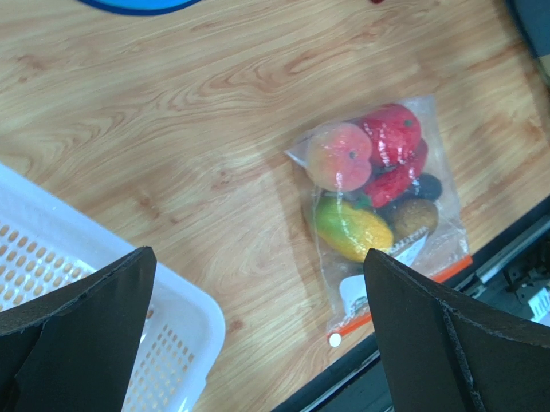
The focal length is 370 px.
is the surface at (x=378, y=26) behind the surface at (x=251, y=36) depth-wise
yes
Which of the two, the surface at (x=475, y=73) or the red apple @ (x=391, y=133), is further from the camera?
surface at (x=475, y=73)
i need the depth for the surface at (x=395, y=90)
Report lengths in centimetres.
53.2
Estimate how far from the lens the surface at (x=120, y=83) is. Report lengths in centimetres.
39.0
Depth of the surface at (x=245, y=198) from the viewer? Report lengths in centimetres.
44.0
